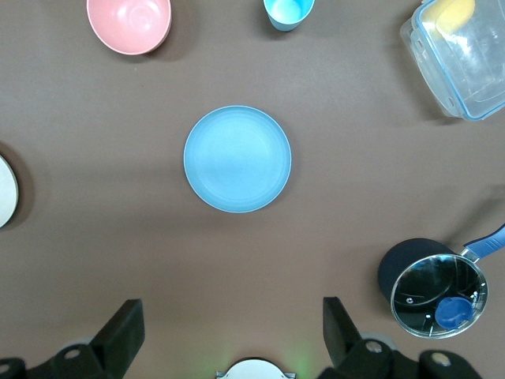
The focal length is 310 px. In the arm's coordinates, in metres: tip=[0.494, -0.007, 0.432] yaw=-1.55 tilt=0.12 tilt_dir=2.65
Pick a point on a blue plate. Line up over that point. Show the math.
Blue plate: at (237, 158)
Spot straight below the gripper: (260, 171)
Error right in the picture ≈ -0.041 m
Error up in the picture ≈ 0.025 m
Picture right, in the arm's axes = (cos(yaw), sin(yaw)) = (cos(-1.55), sin(-1.55)) = (0.021, -1.000)
Picture up, in the arm's axes = (-sin(yaw), cos(yaw)) = (1.000, 0.021)
Move = error right × picture right + error up × picture up = -0.041 × (0.021, -1.000) + 0.025 × (1.000, 0.021) = (0.024, 0.042) m
Target = tip + move = (0.494, -0.007) + (0.024, 0.042) = (0.518, 0.035) m
Length of the move = √(0.024² + 0.042²) = 0.048 m
Lined up already (within 0.02 m)? 0.048 ≥ 0.02, so no
